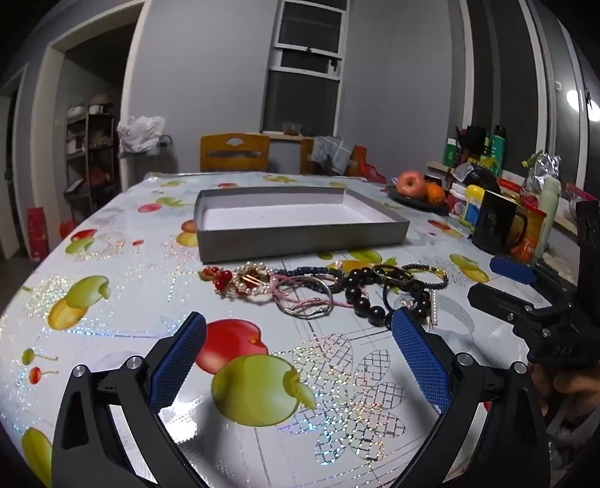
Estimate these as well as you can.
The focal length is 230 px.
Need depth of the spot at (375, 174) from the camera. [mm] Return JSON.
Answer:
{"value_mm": 1335}
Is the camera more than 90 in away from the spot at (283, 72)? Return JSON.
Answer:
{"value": false}
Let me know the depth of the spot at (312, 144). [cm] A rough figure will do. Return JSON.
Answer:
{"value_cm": 130}
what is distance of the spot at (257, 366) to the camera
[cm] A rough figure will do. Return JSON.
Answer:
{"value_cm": 13}
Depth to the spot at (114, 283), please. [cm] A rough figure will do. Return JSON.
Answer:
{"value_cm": 18}
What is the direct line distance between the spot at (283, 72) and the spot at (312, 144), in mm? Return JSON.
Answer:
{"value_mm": 601}
